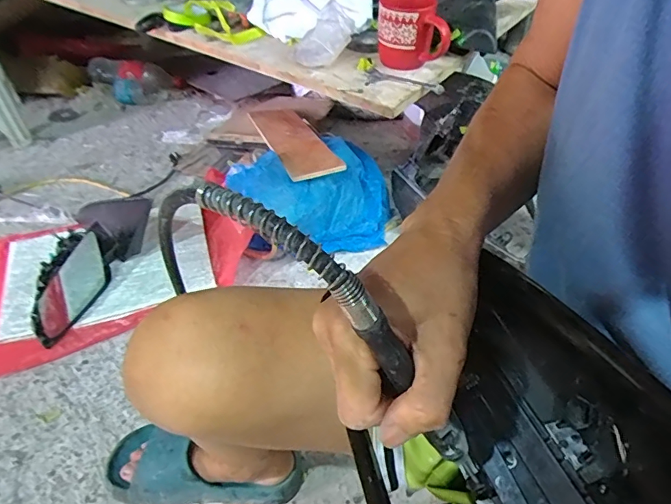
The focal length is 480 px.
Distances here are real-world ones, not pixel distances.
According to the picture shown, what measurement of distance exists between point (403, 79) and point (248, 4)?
36.8 cm

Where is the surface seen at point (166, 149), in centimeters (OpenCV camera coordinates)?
(-47.2, -28.7, 134.6)

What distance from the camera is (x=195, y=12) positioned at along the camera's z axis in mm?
956

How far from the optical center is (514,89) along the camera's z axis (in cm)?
36.1

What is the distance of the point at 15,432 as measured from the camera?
743 millimetres

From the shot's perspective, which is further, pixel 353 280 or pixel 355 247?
pixel 355 247

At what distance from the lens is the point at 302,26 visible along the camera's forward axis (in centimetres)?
89.9

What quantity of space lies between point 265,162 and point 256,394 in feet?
2.452

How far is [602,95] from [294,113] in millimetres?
1212

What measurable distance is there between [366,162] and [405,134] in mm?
322

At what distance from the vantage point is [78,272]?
0.953m

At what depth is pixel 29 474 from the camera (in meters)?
0.697

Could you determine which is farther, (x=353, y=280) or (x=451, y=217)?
(x=451, y=217)

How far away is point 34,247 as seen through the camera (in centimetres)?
101.6

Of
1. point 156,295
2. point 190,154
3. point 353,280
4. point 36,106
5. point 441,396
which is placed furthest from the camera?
point 36,106

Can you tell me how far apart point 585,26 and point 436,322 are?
178 millimetres

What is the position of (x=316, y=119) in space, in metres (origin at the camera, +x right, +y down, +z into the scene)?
(-0.054, -0.377, 1.368)

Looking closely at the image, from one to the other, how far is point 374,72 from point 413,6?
0.114 metres

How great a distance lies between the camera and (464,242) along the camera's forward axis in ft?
0.839

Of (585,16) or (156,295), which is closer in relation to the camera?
(585,16)

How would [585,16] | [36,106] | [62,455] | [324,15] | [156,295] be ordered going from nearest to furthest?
1. [585,16]
2. [62,455]
3. [324,15]
4. [156,295]
5. [36,106]

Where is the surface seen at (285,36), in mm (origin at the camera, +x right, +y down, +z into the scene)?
(-92, -396, 886)

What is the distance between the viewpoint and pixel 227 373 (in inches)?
11.44
